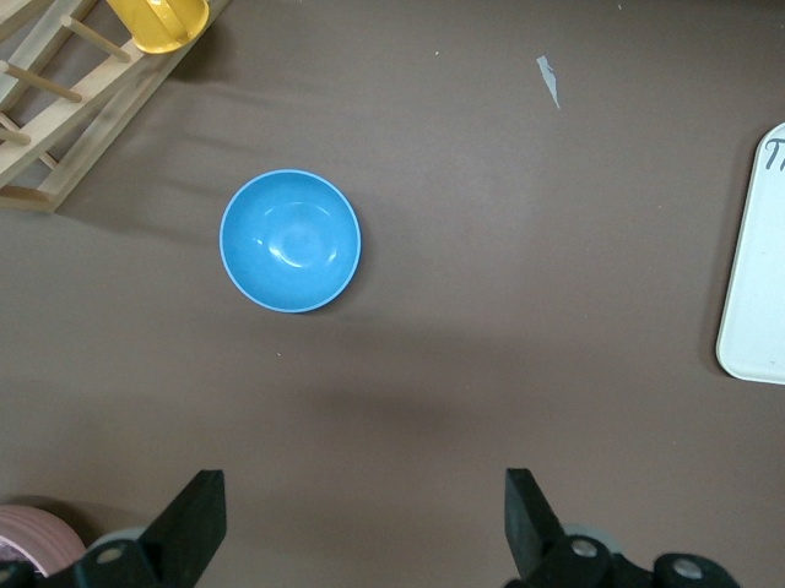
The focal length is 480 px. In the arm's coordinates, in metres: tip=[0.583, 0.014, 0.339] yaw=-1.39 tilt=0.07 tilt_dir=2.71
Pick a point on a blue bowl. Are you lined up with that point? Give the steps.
Blue bowl: pixel (290, 227)
Spot straight below the gripper: (400, 309)
Gap right in the picture ≈ -0.111 m
Gap up in the picture ≈ 0.089 m
Picture right, in the arm's axes = (cos(yaw), sin(yaw)) = (cos(-1.39), sin(-1.39)) = (0.180, -0.984)
Picture up, in the arm's axes = (-sin(yaw), cos(yaw)) = (0.984, 0.180)
Move = gap right × picture right + gap up × picture up = -0.111 × (0.180, -0.984) + 0.089 × (0.984, 0.180) = (0.068, 0.125) m
New position = tip + move = (0.583, 0.014) + (0.068, 0.125) = (0.651, 0.139) m
Length of the move = √(0.068² + 0.125²) = 0.142 m
Lined up (within 0.02 m)? 0.142 ≥ 0.02, so no
